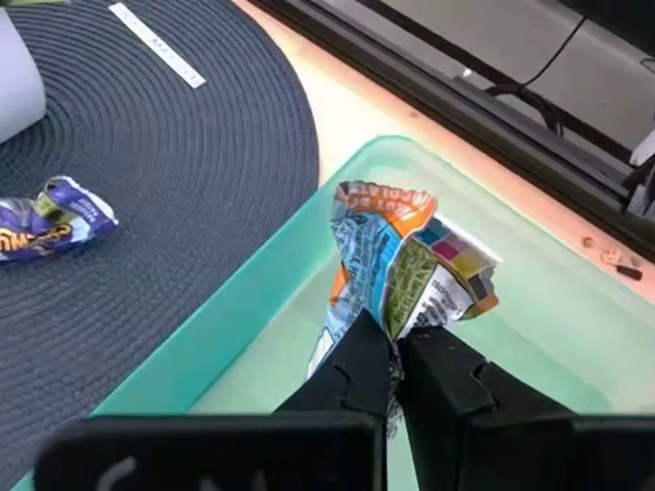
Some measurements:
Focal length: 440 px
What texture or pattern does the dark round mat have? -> It has a woven, ribbed texture running in concentric rings.
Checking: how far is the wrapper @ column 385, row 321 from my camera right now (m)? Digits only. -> 0.092
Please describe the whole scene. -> A black gripper holds a crumpled, colorful printed wrapper over a translucent green tray. To the left, a purple packet and part of a white object rest on a dark round mat with a white label strip. Dark rails and black cables are visible at the upper right.
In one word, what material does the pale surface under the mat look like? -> Wood
